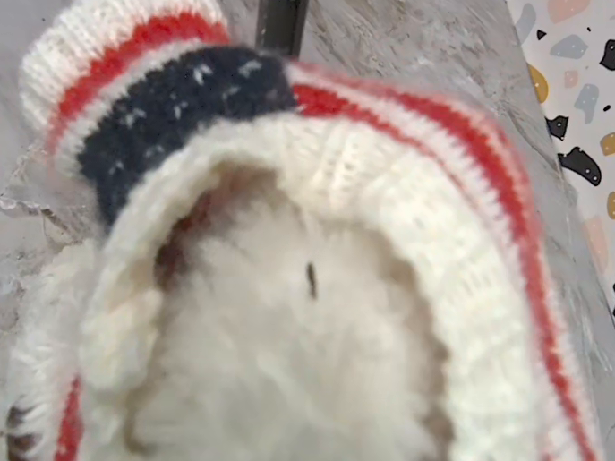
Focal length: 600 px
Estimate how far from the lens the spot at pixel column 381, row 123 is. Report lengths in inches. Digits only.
3.9
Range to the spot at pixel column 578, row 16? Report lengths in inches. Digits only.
28.2
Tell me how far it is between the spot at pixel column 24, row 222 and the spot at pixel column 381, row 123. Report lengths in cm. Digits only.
24.7
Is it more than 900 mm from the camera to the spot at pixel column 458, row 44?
nope
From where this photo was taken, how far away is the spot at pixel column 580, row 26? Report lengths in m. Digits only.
0.713
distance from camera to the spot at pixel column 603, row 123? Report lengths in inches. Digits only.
27.2
